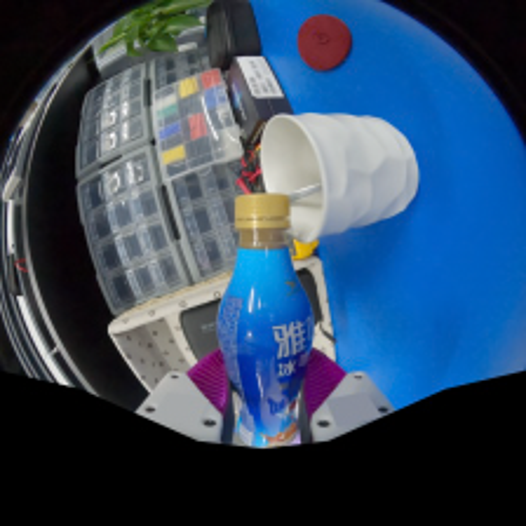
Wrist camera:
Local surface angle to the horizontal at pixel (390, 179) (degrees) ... 89
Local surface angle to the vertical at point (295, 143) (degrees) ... 13
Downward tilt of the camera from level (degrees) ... 14
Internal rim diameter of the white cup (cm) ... 7.5
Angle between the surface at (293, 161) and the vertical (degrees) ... 16
